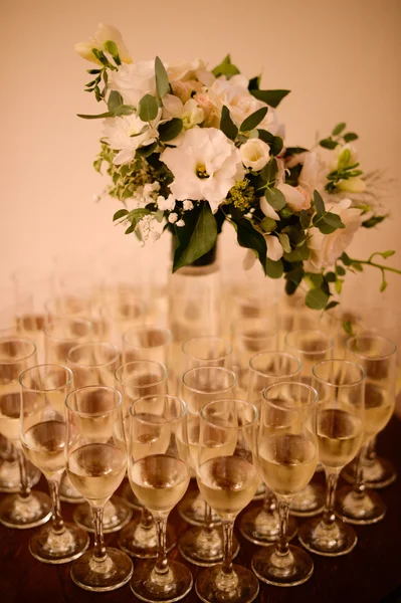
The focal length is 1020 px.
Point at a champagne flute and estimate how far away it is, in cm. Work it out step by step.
Pixel: (49, 455)
Opposite edges: (41, 365), (59, 562)
Apparent span = √((59 − 41)² + (562 − 365)²) = 198 px
Actual span ≈ 19.8 cm
Distance = focal length × actual span / apparent span = 1020 × 19.8 / 198 = 102.0 cm
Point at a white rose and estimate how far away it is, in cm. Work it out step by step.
Pixel: (333, 240)
Opposite edges: (309, 270), (354, 208)
Apparent span = √((354 − 309)² + (270 − 208)²) = 77 px
Actual span ≈ 8.0 cm
Distance = focal length × actual span / apparent span = 1020 × 8.0 / 77 = 106.0 cm
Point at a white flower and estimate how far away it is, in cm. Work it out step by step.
Pixel: (204, 166)
Opposite edges: (191, 198), (218, 130)
Apparent span = √((218 − 191)² + (198 − 130)²) = 73 px
Actual span ≈ 7.2 cm
Distance = focal length × actual span / apparent span = 1020 × 7.2 / 73 = 100.6 cm
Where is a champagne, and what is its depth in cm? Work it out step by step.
Pixel: (96, 470)
Opposite edges: (86, 499), (108, 444)
Apparent span = √((108 − 86)² + (499 − 444)²) = 59 px
Actual span ≈ 5.6 cm
Distance = focal length × actual span / apparent span = 1020 × 5.6 / 59 = 96.8 cm
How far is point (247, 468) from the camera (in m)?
0.954
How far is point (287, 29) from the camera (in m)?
1.280
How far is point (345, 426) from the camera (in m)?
1.033
